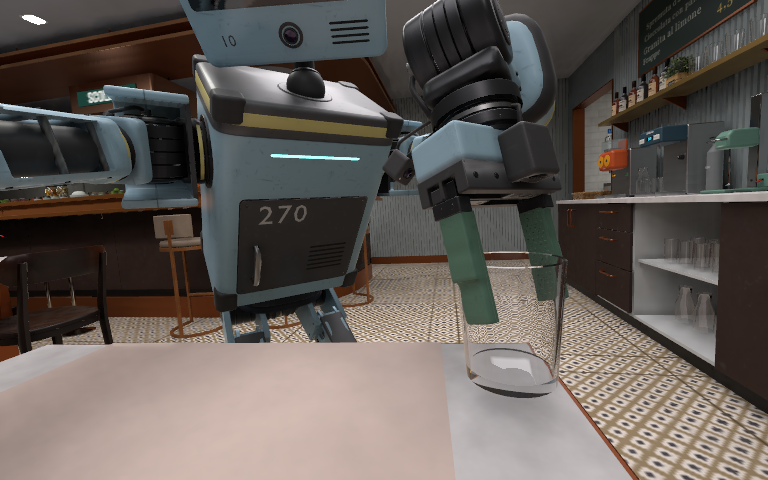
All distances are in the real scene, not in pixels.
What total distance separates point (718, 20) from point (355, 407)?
315.3 centimetres

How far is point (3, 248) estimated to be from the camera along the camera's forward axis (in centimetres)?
338.4

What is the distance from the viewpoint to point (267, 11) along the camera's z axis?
0.505 metres

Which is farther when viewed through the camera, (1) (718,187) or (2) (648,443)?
(1) (718,187)

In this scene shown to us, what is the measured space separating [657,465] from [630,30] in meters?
3.594

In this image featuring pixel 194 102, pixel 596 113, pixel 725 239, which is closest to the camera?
pixel 725 239

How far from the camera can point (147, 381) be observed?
317mm

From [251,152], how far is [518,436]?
0.517m

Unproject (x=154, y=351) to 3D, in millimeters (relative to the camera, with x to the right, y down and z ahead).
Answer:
(-273, 133, 389)

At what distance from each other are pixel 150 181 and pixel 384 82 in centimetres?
436.8

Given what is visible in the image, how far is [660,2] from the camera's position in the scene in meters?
2.574

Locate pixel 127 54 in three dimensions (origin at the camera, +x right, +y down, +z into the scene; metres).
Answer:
(-2.187, -1.581, 2.787)

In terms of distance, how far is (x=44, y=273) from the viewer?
1427mm

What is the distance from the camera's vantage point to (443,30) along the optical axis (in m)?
0.241

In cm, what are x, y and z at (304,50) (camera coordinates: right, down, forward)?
(-13.4, -31.9, 55.1)

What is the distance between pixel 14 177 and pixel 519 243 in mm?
5203

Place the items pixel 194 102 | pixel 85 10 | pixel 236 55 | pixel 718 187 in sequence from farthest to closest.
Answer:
1. pixel 194 102
2. pixel 85 10
3. pixel 718 187
4. pixel 236 55

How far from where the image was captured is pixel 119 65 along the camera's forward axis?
297.3 centimetres

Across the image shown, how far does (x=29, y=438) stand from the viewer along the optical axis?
0.241 metres

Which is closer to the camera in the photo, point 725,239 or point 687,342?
point 725,239

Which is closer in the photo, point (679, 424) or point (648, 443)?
point (648, 443)

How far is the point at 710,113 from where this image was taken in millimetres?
2166

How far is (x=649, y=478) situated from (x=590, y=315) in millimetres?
1643
